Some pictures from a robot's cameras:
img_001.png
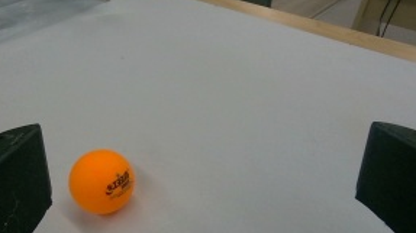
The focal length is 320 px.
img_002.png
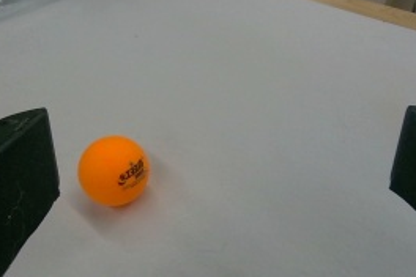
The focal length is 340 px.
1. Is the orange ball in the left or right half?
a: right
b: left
b
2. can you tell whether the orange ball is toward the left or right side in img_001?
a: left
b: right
a
